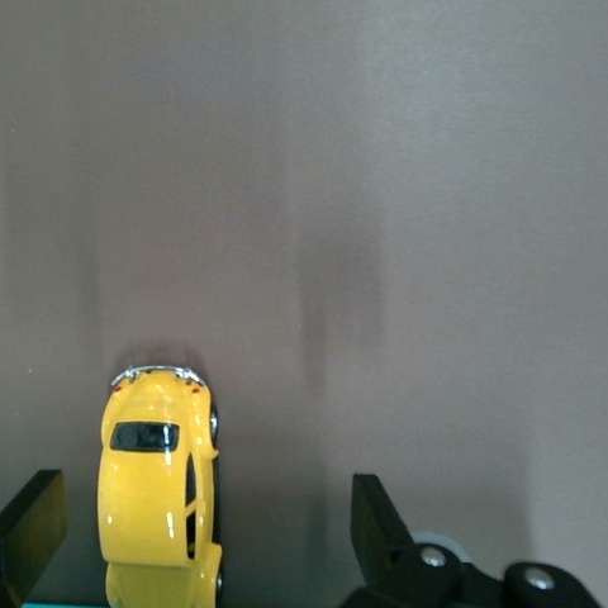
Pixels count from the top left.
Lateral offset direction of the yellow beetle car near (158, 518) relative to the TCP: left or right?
Left.
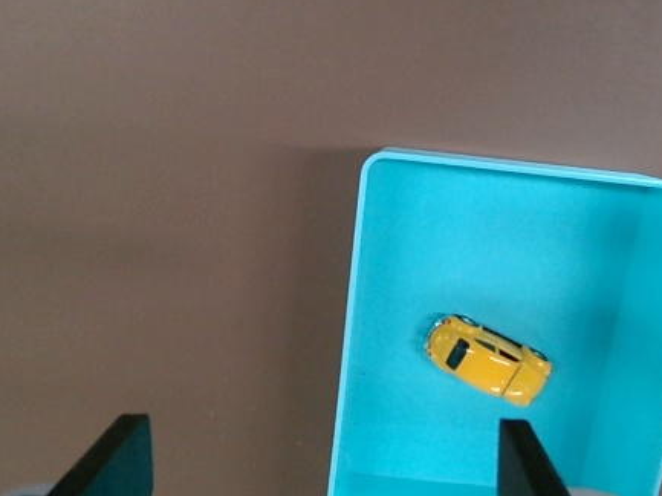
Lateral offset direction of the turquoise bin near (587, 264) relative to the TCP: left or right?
Right.
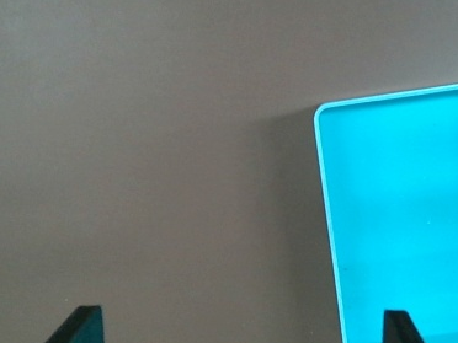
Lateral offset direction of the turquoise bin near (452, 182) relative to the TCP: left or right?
Right.
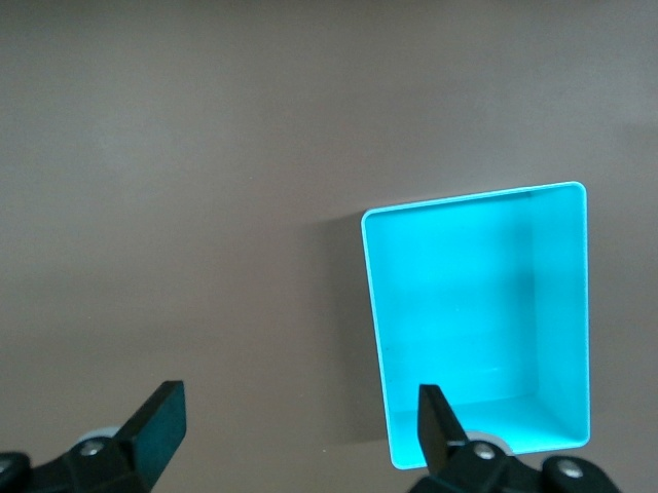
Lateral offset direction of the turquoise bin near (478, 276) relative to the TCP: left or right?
Right.
